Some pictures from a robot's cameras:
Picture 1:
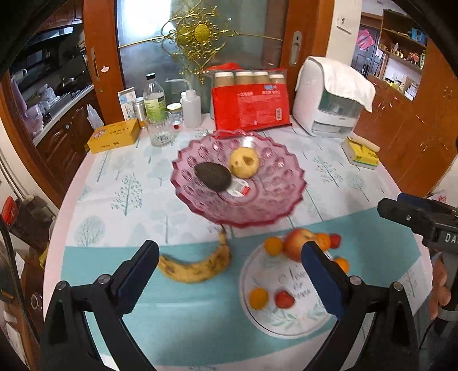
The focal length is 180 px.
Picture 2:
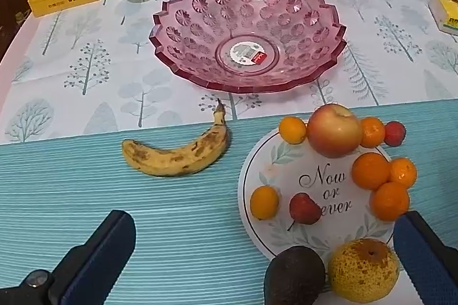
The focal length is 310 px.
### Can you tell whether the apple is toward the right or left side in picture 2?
right

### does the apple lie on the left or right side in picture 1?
right

